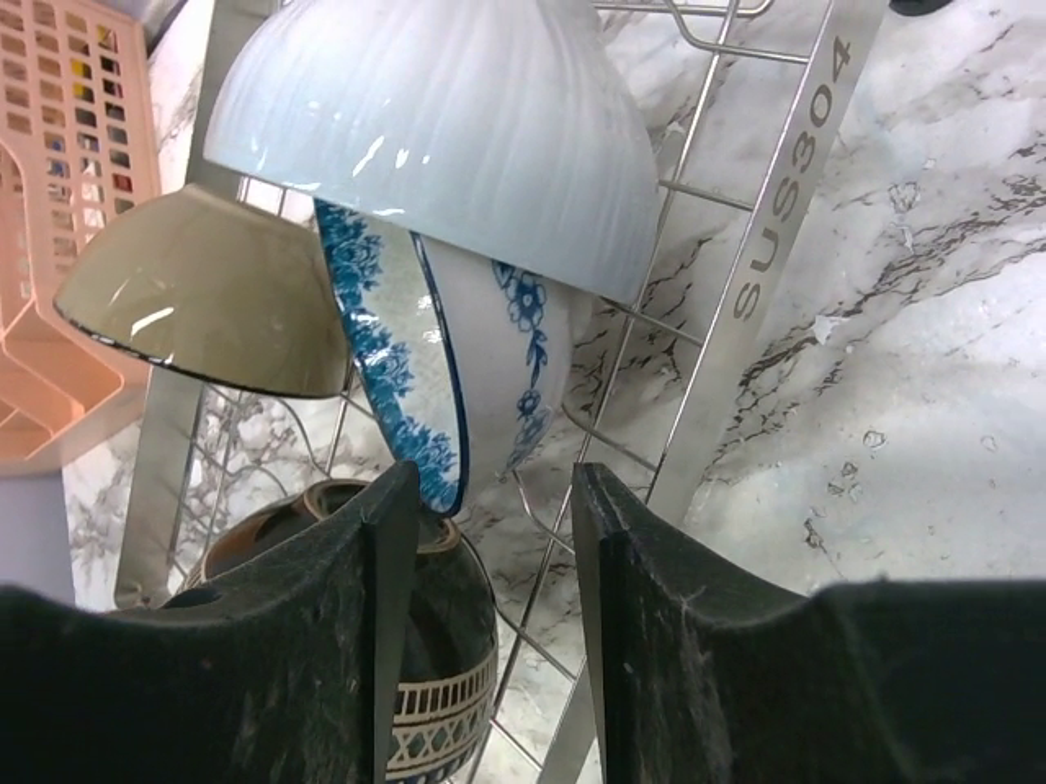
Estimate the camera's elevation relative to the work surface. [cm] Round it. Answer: The lens's height over the work surface is 22 cm.
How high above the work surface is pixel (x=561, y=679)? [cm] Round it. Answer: Relative to the work surface, the height of pixel (x=561, y=679) is 0 cm.
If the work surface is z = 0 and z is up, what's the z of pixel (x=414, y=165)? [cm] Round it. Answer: Measured up from the work surface, pixel (x=414, y=165) is at 14 cm.
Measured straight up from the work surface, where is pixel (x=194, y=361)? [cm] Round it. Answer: Measured up from the work surface, pixel (x=194, y=361) is at 12 cm.
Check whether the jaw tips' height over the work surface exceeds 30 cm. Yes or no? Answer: no
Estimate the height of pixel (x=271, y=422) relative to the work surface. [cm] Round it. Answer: Measured up from the work surface, pixel (x=271, y=422) is at 0 cm.
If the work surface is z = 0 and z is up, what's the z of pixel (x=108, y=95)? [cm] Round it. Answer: Pixel (x=108, y=95) is 3 cm above the work surface.
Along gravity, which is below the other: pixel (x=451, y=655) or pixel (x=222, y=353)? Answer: The one that's lower is pixel (x=451, y=655).
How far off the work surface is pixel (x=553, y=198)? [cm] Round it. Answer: Measured up from the work surface, pixel (x=553, y=198) is at 11 cm.
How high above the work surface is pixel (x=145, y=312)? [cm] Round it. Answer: Measured up from the work surface, pixel (x=145, y=312) is at 13 cm.
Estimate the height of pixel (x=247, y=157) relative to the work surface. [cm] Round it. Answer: Relative to the work surface, the height of pixel (x=247, y=157) is 15 cm.
